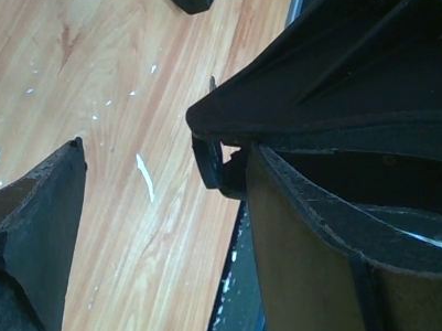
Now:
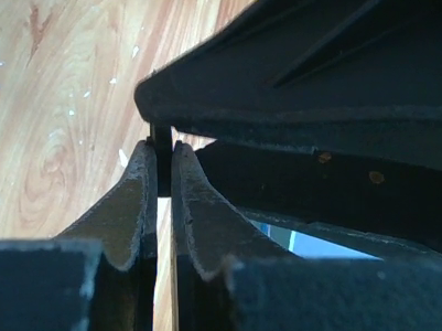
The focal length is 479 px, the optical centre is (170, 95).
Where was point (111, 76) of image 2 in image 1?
[131, 89]
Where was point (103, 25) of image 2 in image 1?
[124, 45]
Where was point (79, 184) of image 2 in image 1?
[99, 181]
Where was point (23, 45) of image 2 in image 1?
[55, 58]
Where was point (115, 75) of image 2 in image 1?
[134, 88]
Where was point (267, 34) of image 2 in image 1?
moved
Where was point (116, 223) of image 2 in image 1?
on the gripper
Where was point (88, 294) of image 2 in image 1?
on the gripper
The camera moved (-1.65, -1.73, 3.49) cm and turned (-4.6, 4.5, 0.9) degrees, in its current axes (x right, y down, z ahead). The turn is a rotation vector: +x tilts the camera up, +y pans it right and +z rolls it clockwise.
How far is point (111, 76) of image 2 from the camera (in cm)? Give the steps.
In image 1: (131, 89)
Lens distortion: small
Corrected for the turn = (131, 89) rotated by (4.6, -4.5, -0.9) degrees = (92, 51)
Shift in y = 51 − 76 = -25 px
Pixels from centre = 51 − 95 = -44 px
Depth = (focal length × move down − pixels from centre × move ahead) / shift = (479 × (-1.73) − (-44) × 3.49) / (-25) = (-828.67 − (-153.56)) / (-25) = -675.11 / (-25) = 27.0 cm
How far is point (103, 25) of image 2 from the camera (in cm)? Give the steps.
In image 1: (124, 45)
Lens distortion: small
Corrected for the turn = (124, 45) rotated by (4.6, -4.5, -0.9) degrees = (84, 6)
Shift in x = 84 − 103 = -19 px
Pixels from centre = 84 − 170 = -86 px
Depth = (focal length × move right − pixels from centre × move ahead) / shift = (479 × (-1.65) − (-86) × 3.49) / (-19) = (-790.35 − (-300.14)) / (-19) = -490.21 / (-19) = 25.8 cm
